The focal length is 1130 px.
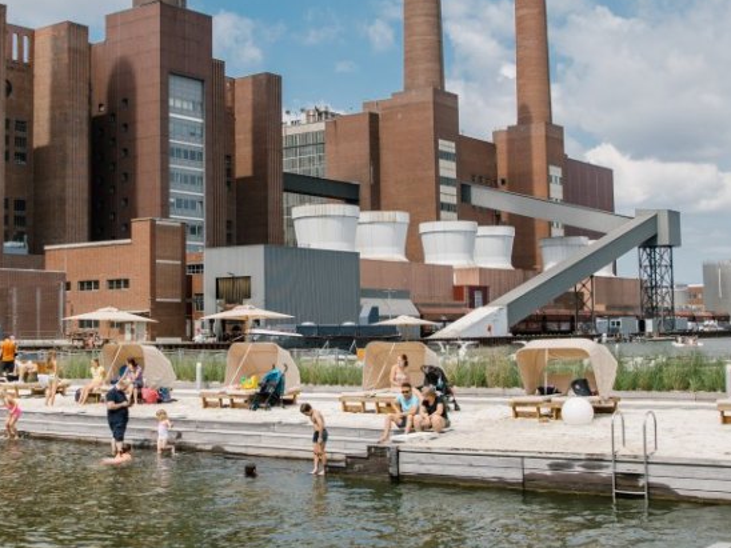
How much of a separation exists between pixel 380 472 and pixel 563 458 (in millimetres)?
3317

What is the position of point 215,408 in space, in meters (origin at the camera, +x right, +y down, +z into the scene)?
(-3.75, 3.35, 28.19)

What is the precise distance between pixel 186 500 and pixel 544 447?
644 cm

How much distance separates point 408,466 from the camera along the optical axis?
65.3ft

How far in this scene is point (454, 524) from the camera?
16.1 metres

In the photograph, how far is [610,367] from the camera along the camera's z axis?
26842 mm

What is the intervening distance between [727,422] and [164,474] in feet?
35.7

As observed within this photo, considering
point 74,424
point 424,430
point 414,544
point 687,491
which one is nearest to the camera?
point 414,544

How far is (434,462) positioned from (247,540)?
5678 mm

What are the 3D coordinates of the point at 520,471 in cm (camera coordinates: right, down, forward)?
(244, 315, 1885)

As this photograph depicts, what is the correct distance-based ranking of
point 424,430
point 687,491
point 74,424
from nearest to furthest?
point 687,491 → point 424,430 → point 74,424

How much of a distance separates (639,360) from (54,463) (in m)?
20.2

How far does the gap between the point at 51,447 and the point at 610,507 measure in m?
13.2

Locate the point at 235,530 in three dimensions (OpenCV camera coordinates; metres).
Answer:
(-1.77, 3.46, 15.44)

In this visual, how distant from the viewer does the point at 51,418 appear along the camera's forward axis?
27329mm

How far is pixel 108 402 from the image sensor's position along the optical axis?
72.9 ft

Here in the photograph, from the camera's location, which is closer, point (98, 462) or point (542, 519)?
point (542, 519)

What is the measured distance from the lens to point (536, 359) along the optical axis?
28100 mm

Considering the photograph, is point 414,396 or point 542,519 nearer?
point 542,519

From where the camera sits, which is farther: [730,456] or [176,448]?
[176,448]

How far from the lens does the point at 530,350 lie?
2802 centimetres

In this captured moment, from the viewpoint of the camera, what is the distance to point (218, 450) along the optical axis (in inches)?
931

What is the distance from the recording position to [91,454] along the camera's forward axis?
24036 mm
